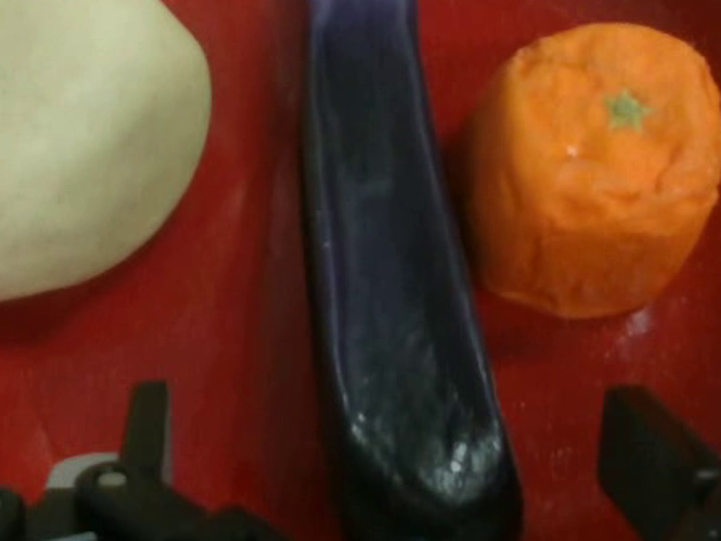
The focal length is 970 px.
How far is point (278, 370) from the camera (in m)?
0.25
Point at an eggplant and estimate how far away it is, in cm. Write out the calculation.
Position in the image: (394, 286)
Edge pixels: (304, 225), (447, 197)
Size in the image = √((447 − 304)² + (225 − 197)²) = 146 px
Actual size ≈ 3.3 cm
Depth = focal length × actual size / size in the image = 970 × 3.3 / 146 = 21.9 cm
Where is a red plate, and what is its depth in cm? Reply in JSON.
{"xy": [251, 286], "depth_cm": 25.7}
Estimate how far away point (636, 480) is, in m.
0.16
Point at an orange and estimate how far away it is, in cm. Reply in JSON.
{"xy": [591, 169], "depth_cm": 19.7}
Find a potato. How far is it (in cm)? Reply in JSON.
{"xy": [34, 132], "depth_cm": 21.2}
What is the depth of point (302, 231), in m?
0.24
